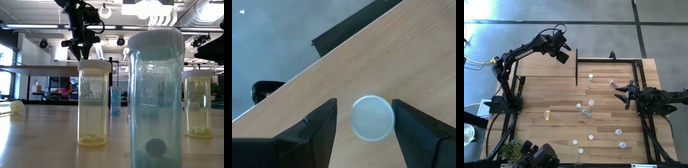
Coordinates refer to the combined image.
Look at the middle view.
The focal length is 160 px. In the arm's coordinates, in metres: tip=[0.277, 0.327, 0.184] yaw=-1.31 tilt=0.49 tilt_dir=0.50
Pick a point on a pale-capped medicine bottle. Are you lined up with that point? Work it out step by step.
Pale-capped medicine bottle: pixel (372, 117)
Spot straight below the gripper: (367, 106)
Offset right in the picture: about 0.004 m
Offset up in the picture: about -0.005 m
Picture right, in the arm's axes = (cos(yaw), sin(yaw)) = (cos(-1.31), sin(-1.31)) = (0.258, -0.966)
Picture up, in the arm's axes = (-sin(yaw), cos(yaw)) = (0.966, 0.258)
Move = offset right * picture right + offset up * picture up = 0.004 * (0.258, -0.966) + (-0.005) * (0.966, 0.258) = (-0.004, -0.005) m
New position = tip + move = (0.277, 0.327) + (-0.004, -0.005) = (0.273, 0.322) m
Distance to move = sqrt((-0.004)^2 + (-0.005)^2) = 0.006 m
Lined up (within 0.02 m)? 0.006 < 0.02, so yes
